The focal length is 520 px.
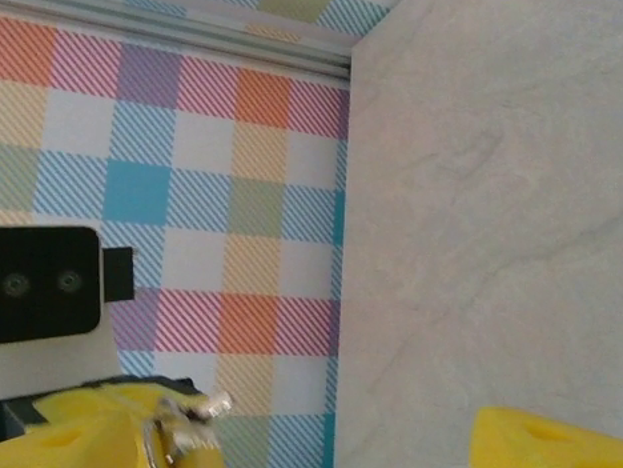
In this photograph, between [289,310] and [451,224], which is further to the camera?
[289,310]

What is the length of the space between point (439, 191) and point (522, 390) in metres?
0.22

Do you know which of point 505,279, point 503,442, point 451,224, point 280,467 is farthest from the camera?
point 280,467

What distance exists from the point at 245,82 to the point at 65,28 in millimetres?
265

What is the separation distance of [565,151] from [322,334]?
1.600ft

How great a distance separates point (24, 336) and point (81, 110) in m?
0.61

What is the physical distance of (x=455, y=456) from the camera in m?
0.49

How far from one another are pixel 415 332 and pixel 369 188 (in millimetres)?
219

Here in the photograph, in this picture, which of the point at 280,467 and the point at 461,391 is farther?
the point at 280,467

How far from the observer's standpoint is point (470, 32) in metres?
0.54

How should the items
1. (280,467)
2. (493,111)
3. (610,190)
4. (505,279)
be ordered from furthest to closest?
(280,467) → (493,111) → (505,279) → (610,190)

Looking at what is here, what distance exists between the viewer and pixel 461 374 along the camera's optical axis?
497 mm

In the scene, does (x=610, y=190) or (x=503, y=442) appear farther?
(x=610, y=190)

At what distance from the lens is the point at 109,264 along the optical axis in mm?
199

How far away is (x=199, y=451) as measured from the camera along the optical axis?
0.412 feet

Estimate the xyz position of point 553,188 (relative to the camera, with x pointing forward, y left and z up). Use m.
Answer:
(0.420, -0.191, 0.036)

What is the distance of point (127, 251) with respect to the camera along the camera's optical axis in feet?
0.67

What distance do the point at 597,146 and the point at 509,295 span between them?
13.8 cm

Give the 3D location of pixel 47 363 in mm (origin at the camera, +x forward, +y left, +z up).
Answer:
(182, 94, -46)

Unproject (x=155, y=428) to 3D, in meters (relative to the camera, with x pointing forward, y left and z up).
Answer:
(0.124, 0.038, -0.047)

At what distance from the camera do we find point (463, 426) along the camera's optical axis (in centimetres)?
48.5

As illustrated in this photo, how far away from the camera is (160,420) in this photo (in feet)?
0.43

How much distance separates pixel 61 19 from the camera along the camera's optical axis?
0.72m
